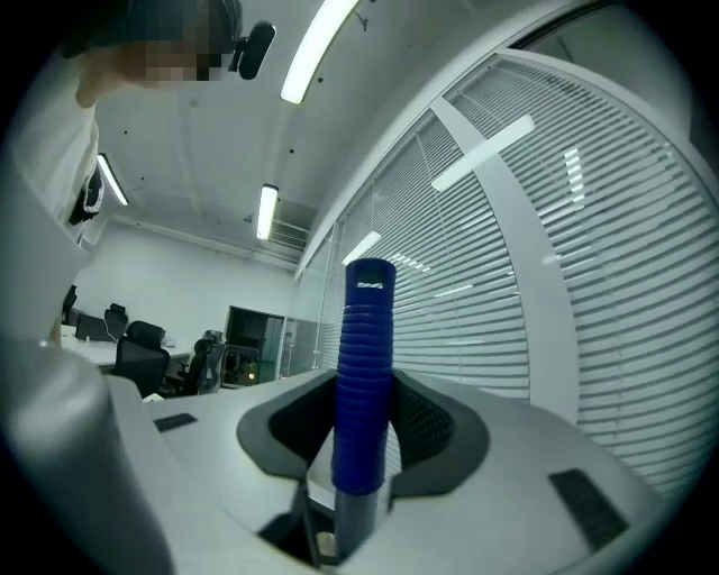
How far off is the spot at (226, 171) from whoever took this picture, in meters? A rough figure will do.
approx. 2.08 m
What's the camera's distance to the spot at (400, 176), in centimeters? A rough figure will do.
approx. 80 cm
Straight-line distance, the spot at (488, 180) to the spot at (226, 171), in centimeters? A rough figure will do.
approx. 360 cm
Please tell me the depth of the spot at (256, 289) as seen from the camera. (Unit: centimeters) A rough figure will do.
approx. 342 cm
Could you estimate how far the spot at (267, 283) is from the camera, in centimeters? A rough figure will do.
approx. 359 cm
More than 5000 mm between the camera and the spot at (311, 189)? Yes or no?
no
